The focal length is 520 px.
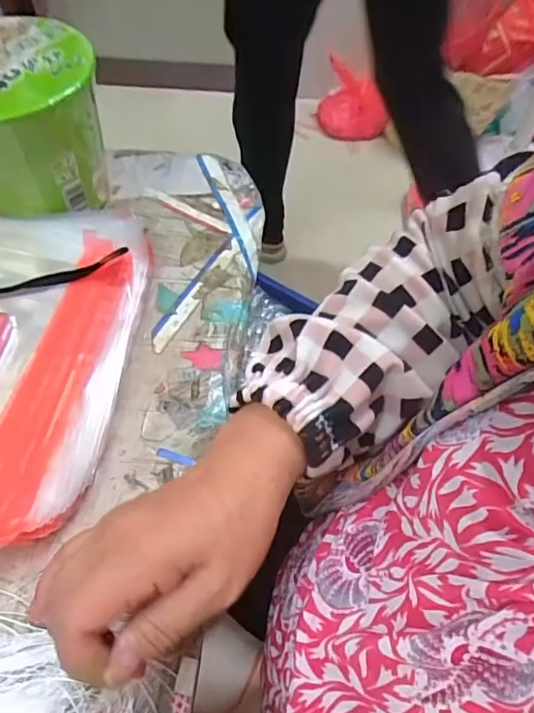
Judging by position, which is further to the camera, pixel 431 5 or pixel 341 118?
pixel 341 118

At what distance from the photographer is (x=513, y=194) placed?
0.267m

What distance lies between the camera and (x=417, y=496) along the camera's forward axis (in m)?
0.225

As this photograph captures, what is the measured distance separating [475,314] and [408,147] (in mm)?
1136

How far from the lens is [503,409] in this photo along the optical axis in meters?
0.198

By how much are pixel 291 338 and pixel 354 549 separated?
12.0 centimetres

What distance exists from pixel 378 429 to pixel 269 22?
2.750 ft

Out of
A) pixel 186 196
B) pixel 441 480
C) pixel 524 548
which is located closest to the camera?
pixel 524 548

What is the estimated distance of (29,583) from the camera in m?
0.289

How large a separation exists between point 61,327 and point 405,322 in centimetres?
23.6

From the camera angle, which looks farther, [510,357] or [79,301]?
[79,301]

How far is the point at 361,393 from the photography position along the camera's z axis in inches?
10.57

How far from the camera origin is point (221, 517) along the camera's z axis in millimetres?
224

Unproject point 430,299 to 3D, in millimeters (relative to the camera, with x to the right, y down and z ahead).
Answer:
(92, -30, 300)

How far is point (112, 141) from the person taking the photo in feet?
7.405

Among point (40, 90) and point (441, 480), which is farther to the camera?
point (40, 90)

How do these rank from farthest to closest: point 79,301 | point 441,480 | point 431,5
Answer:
point 431,5 → point 79,301 → point 441,480

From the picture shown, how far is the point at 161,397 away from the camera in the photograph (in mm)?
360

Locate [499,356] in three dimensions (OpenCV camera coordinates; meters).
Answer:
(0.086, 0.001, 0.194)

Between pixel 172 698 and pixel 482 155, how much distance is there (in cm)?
179.9

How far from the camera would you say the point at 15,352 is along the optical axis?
1.243ft

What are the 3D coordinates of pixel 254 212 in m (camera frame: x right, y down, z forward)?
(-0.011, -0.124, 0.477)

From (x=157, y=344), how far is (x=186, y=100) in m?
1.954
